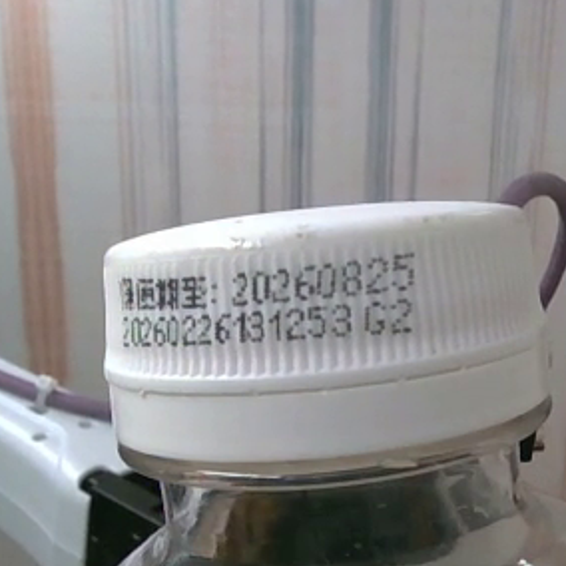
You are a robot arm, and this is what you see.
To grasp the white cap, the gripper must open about 2.3 cm.
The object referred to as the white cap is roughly 4.7 cm long.
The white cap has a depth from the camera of 7.4 cm.
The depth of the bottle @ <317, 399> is 7.4 cm.
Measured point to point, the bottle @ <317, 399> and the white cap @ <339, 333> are 0.6 cm apart.
